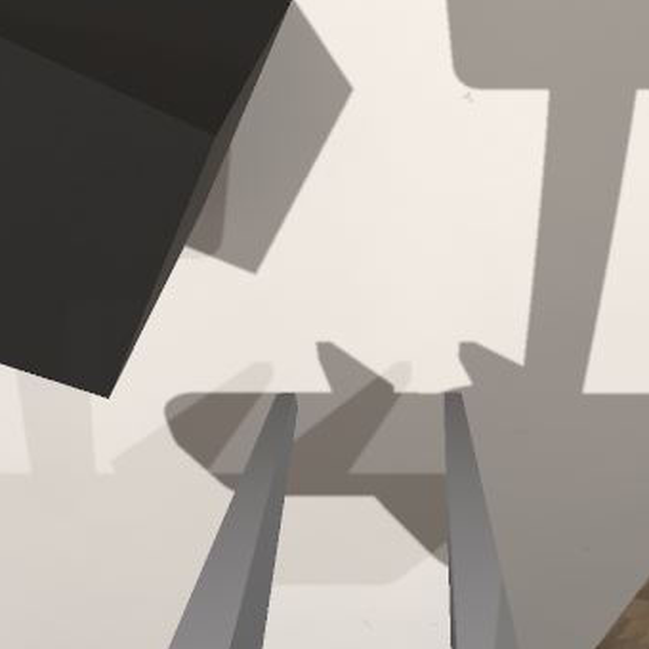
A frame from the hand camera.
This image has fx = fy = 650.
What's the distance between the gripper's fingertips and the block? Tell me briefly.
Roughly 3.3 inches.
